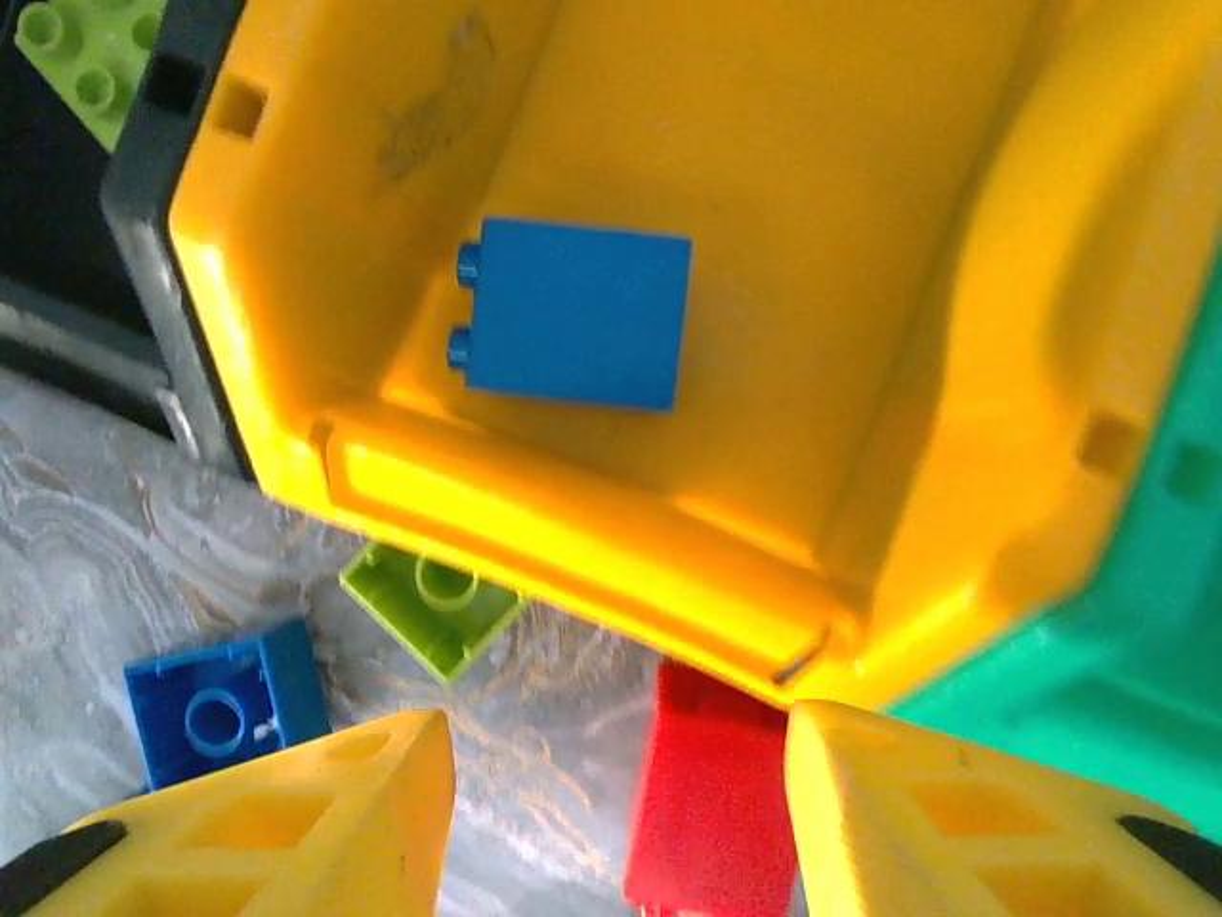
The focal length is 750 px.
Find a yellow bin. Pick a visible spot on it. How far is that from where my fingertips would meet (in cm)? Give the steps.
Where the fingertips would meet: at (622, 741), depth ≈ 9.3 cm
Yellow bin: at (917, 230), depth ≈ 16.0 cm
Forward = object depth - fingertip depth = 16.0 - 9.3 = 6.7 cm
Right of the fingertips ≈ 6.4 cm
Down from the fingertips ≈ -8.5 cm
Straight-line distance = sqrt(forward^2 + right^2 + down^2) = sqrt(6.7^2 + 6.4^2 + (-8.5)^2) = 12.6 cm
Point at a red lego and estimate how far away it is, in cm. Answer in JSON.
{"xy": [716, 803], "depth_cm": 14.0}
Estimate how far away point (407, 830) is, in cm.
7.6
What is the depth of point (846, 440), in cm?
15.9
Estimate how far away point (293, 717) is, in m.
0.158
